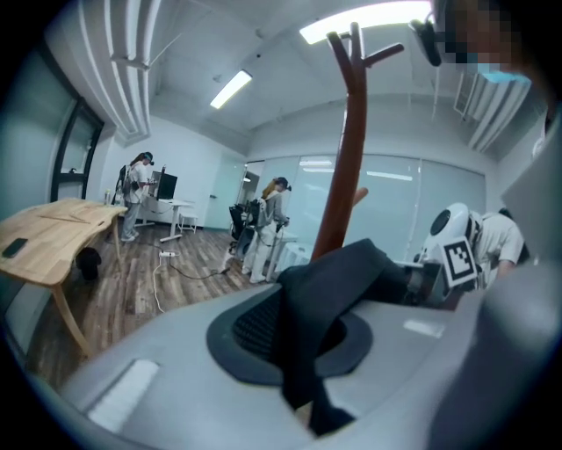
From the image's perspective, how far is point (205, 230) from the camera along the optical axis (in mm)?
3702

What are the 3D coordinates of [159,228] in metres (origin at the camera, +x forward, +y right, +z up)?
(2.512, -2.927, -0.178)

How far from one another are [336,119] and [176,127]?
3.81m

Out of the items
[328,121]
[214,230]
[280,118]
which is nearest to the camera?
[328,121]

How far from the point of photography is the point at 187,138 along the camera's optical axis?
267.4cm

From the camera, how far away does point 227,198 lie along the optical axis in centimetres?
396.8

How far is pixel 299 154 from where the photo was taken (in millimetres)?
2824

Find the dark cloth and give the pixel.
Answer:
(339, 308)

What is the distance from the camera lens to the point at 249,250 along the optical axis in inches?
76.41

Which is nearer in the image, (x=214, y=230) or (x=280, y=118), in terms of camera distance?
(x=280, y=118)

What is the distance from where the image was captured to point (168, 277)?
1.32m

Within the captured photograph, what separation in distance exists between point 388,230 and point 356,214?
21.26 inches

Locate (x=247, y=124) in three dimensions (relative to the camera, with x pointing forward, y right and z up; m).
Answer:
(3.526, -1.076, 3.028)

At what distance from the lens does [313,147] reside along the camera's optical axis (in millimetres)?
2619

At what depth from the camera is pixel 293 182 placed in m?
2.83

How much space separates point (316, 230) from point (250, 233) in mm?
1163

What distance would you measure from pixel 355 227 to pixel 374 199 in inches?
21.28

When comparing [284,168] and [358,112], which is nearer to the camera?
[358,112]
